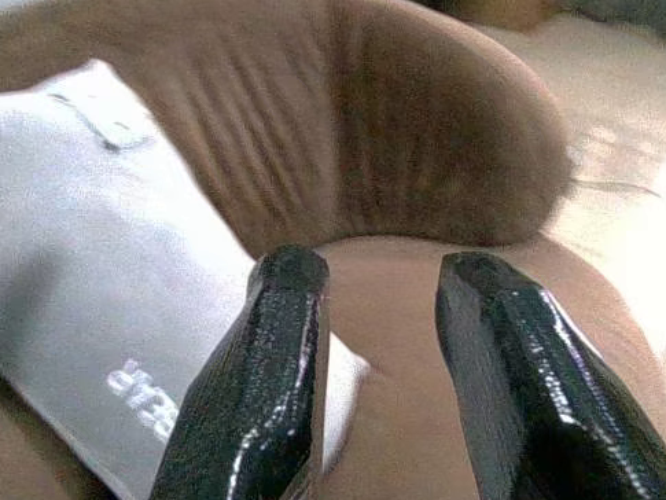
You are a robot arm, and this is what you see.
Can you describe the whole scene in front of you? I see a brown, cushioned piece of furniture with wrinkled upholstery, and a white item with pale lettering lying on it at the left. My two shiny black gripper fingers reach in from the bottom, and there is a pale, bright area in the background on the right.
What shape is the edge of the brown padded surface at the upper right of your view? It is rounded, curving smoothly around.
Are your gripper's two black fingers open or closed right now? They are open, with a clear gap between them.
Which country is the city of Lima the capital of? Peru
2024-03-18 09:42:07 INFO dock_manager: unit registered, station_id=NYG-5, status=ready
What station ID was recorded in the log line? NYG-5
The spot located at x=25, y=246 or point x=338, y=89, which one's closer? spot located at x=25, y=246
